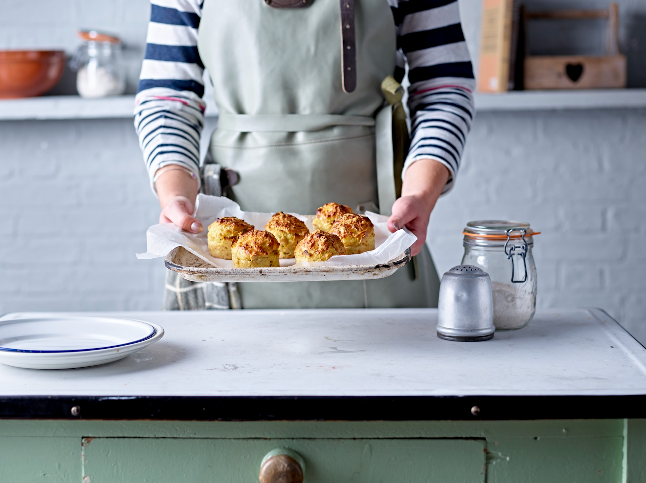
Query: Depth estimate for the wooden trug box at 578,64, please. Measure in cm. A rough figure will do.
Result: 250 centimeters
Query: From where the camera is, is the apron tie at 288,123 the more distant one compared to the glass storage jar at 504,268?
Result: yes
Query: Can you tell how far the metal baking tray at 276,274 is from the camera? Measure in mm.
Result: 1241 millimeters
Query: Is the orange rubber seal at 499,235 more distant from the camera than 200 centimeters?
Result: no
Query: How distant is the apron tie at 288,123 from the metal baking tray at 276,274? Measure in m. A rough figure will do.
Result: 0.47 meters
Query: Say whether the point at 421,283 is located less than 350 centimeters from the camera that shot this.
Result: yes
